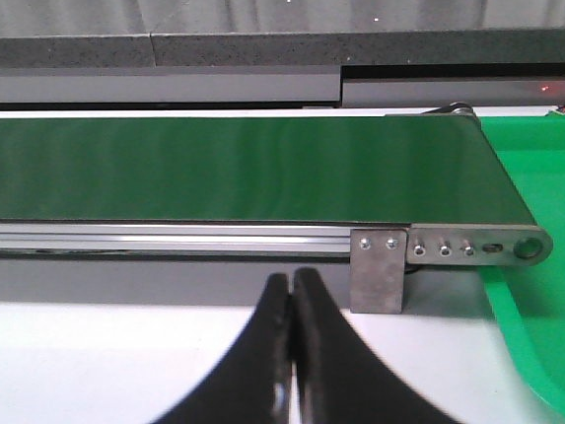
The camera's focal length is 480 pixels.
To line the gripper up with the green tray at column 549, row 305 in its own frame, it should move 6.5 inches to the right and 4.7 inches down.
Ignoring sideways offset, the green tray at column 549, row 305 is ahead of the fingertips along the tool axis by 6.8 inches.
